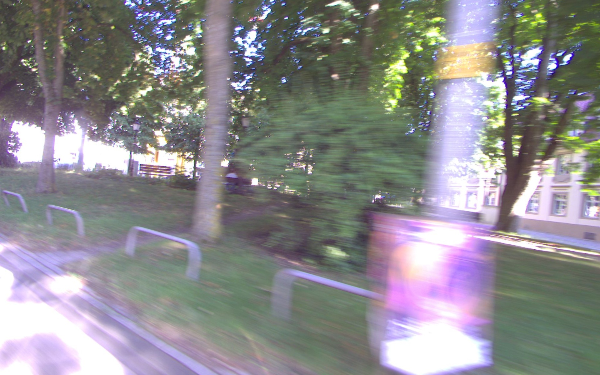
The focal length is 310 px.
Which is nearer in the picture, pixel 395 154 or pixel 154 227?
pixel 395 154

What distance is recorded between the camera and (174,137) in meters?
31.7

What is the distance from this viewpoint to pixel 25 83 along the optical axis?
15976 mm

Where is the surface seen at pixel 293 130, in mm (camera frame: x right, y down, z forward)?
(-136, -1068, 5228)

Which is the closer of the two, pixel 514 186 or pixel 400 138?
pixel 400 138

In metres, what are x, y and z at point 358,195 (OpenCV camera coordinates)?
(0.77, 0.00, 4.15)

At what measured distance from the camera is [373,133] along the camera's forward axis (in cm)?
444

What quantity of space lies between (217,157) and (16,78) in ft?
74.4

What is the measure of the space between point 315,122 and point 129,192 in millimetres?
9542

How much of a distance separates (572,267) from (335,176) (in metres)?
5.43

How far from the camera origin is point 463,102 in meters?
1.97

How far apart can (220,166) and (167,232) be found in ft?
8.01

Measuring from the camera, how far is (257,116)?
5.84 metres

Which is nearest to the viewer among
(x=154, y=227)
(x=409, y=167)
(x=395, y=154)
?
(x=395, y=154)

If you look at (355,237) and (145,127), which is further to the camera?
(145,127)

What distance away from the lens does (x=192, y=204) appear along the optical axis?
10.2 meters

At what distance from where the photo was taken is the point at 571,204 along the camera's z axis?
25.5 m

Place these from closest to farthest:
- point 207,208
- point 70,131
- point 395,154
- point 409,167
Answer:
point 395,154 < point 409,167 < point 207,208 < point 70,131

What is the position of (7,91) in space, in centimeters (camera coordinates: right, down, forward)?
(-1618, -555, 1701)

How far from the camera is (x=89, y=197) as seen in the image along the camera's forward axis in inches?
410

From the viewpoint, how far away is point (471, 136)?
1912mm

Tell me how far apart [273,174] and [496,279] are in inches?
149

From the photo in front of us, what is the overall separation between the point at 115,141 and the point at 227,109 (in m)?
30.8
